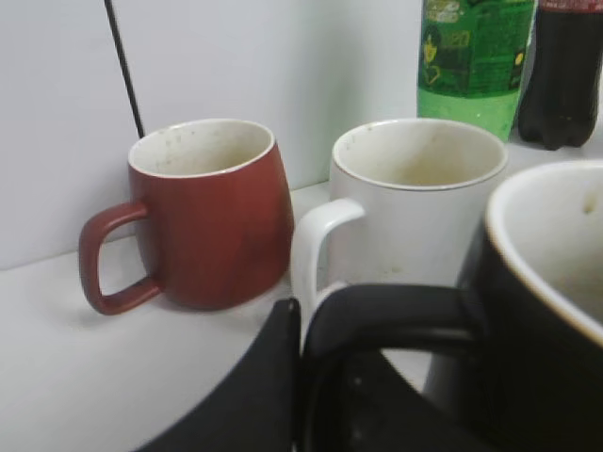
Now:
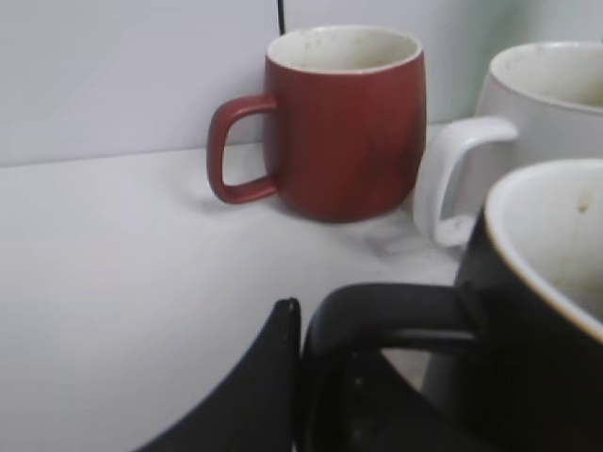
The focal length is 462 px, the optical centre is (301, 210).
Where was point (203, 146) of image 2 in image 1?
[74, 251]
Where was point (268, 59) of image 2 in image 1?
[131, 167]
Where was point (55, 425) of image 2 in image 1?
out of view
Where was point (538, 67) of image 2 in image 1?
[371, 146]
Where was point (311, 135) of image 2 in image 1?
[186, 233]
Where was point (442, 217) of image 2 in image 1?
[318, 290]
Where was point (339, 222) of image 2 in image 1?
[228, 308]
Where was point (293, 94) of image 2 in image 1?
[162, 199]
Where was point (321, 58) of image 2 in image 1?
[184, 154]
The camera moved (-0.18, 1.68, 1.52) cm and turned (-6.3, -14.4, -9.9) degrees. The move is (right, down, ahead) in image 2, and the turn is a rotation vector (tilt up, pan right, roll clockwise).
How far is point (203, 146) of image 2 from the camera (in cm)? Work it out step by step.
Match in image 1: (74, 251)
Lens distortion: small
With the camera's turn undone = (74, 251) rotated by (6.3, 14.4, 9.9) degrees = (205, 172)
Disparity in y = 172 - 146 = 26 px
Pixels from centre = 172 - 210 = -38 px
Depth = (focal length × move down - pixels from centre × move ahead) / disparity = (462 × 1.68 - (-38) × 1.52) / 26 = (776.16 - (-57.76)) / 26 = 833.92 / 26 = 32.1 cm
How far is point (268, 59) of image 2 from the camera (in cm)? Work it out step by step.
Match in image 1: (131, 167)
Lens distortion: small
With the camera's turn undone = (131, 167) rotated by (6.3, 14.4, 9.9) degrees = (265, 101)
Disparity in y = 101 - 59 = 42 px
Pixels from centre = 101 - 210 = -109 px
Depth = (focal length × move down - pixels from centre × move ahead) / disparity = (462 × 1.68 - (-109) × 1.52) / 42 = (776.16 - (-165.68)) / 42 = 941.84 / 42 = 22.4 cm
